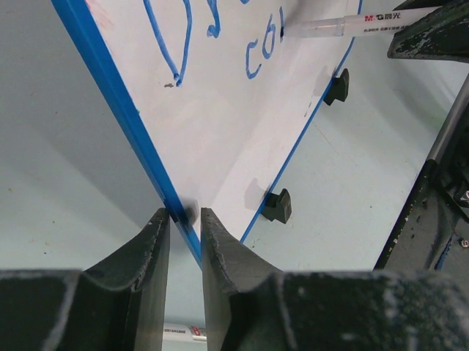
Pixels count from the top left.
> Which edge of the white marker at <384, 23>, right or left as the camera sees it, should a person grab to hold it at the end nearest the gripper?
left
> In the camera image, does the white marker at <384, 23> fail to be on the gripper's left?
yes
